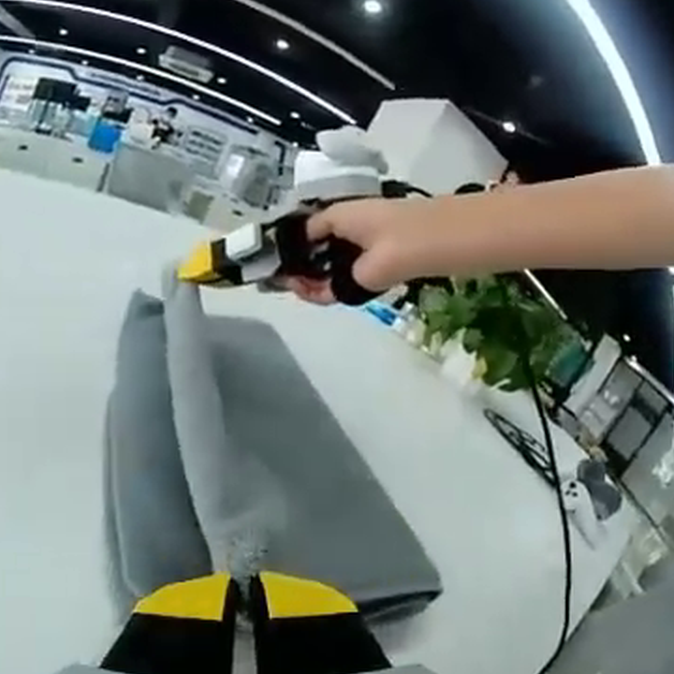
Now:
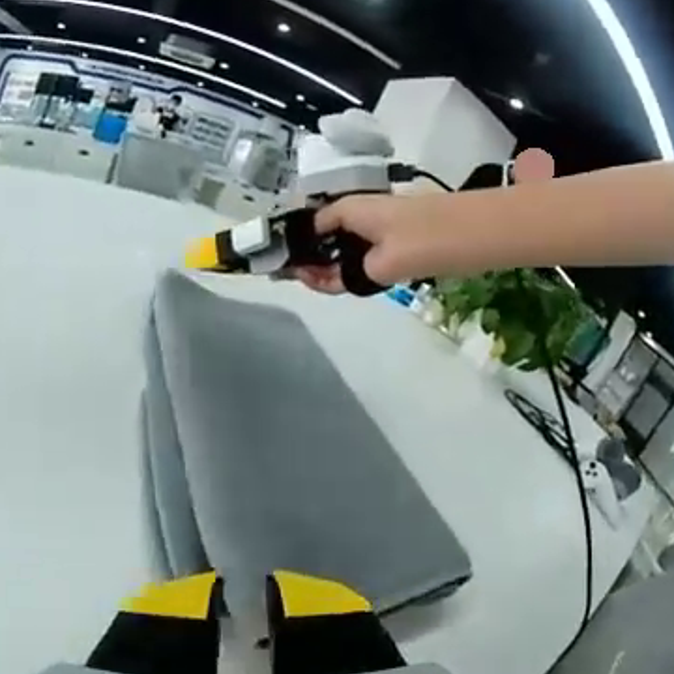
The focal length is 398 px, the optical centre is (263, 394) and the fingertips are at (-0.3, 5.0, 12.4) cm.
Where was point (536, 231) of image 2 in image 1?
[529, 232]
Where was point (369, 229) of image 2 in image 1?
[360, 234]
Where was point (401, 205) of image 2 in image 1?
[394, 209]
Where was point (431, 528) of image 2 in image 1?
[402, 543]
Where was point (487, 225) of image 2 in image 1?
[481, 227]
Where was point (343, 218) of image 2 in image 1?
[335, 223]
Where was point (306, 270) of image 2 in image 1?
[297, 280]
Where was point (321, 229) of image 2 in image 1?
[313, 235]
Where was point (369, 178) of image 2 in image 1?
[363, 186]
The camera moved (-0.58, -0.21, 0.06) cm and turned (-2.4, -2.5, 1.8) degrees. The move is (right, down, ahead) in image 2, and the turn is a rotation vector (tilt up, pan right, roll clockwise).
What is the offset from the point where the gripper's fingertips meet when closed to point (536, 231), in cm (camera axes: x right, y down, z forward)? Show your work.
Match in image 1: (529, 232)
Lens distortion: too large to triangulate
Estimated depth ~ 18.1 cm
Right of the camera ~ 16.3 cm
Down from the camera ~ -9.7 cm
Offset = (right, down, depth) - fingertips = (16.3, -9.7, 18.1) - (-0.3, 5.0, 12.4) = (16.6, -14.7, 5.7) cm
Between the fingers? no
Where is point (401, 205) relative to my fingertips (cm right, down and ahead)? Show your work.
Match in image 1: (394, 209)
Lens distortion: too large to triangulate
Estimated depth ~ 23.1 cm
Right of the camera ~ 9.2 cm
Down from the camera ~ -12.6 cm
Offset = (right, down, depth) - fingertips = (9.2, -12.6, 23.1) - (-0.3, 5.0, 12.4) = (9.5, -17.6, 10.7) cm
Between the fingers? no
